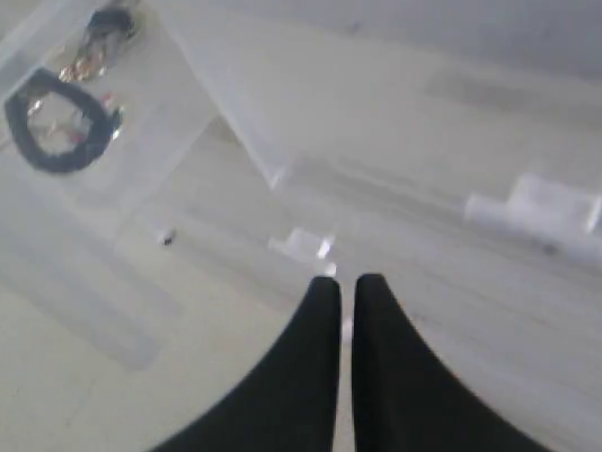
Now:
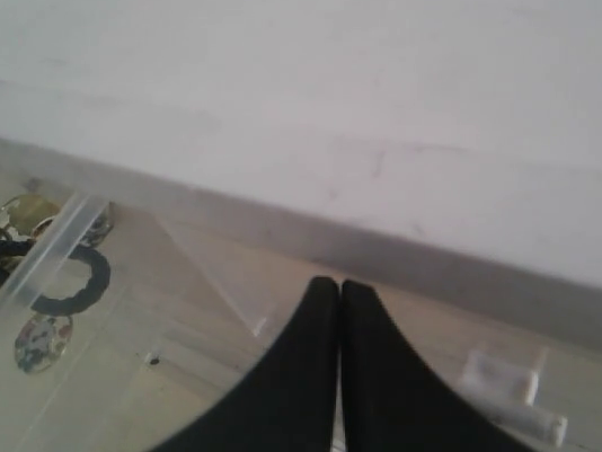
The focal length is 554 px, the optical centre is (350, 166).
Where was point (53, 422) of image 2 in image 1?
[74, 290]
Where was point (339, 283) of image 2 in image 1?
on the gripper
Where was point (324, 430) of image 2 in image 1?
on the gripper
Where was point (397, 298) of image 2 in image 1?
[450, 92]
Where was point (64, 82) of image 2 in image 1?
out of view
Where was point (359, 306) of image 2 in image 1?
on the gripper
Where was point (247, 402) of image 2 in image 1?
on the gripper
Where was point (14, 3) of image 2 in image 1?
out of view
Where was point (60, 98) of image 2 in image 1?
out of view
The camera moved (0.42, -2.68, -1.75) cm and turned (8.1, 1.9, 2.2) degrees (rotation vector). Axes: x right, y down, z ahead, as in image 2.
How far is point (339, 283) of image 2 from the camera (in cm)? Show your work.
Same point in image 1: it moves with the camera, so can't triangulate
Depth ≈ 11.3 cm
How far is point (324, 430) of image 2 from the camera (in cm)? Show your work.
Same point in image 1: it moves with the camera, so can't triangulate
Depth ≈ 6.6 cm
